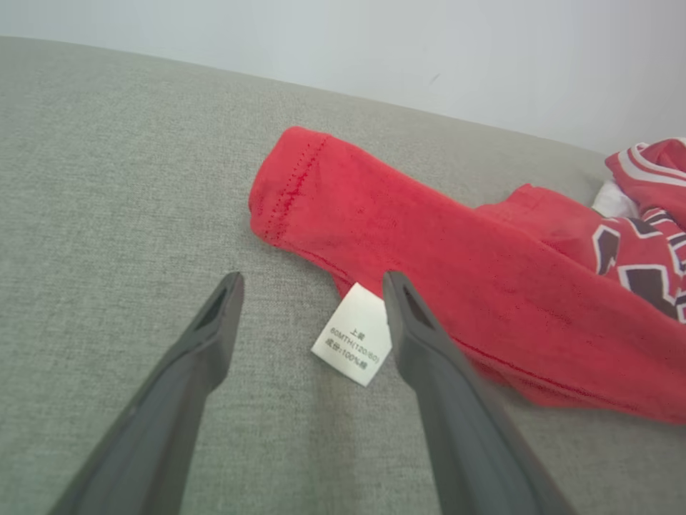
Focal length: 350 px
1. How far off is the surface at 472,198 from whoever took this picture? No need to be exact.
25 cm.
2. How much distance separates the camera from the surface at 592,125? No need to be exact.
66 cm.
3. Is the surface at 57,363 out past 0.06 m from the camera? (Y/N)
Y.
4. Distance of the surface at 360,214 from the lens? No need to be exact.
15 cm.
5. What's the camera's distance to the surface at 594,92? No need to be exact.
61 cm.
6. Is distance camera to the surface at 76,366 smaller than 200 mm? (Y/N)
Y.
